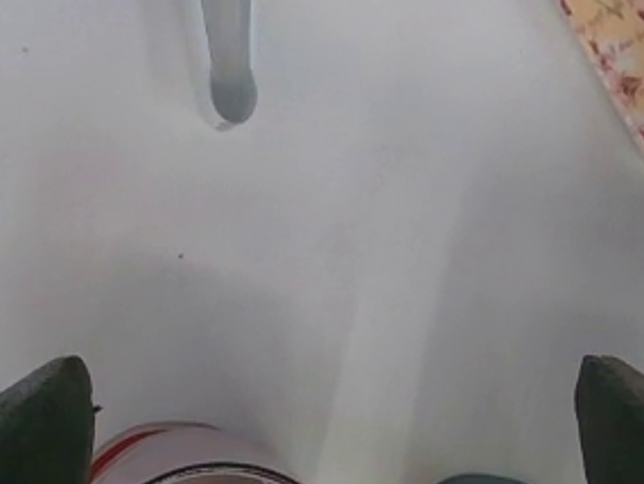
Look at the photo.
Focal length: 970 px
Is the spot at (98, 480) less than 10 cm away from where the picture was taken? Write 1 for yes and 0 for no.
0

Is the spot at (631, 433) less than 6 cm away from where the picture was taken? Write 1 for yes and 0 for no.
0

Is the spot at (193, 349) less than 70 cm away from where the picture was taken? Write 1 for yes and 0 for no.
1

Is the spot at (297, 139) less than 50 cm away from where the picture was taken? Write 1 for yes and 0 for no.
1

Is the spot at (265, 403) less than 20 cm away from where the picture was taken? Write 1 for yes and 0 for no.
0

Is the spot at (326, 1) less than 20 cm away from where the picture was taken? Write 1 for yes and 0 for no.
0

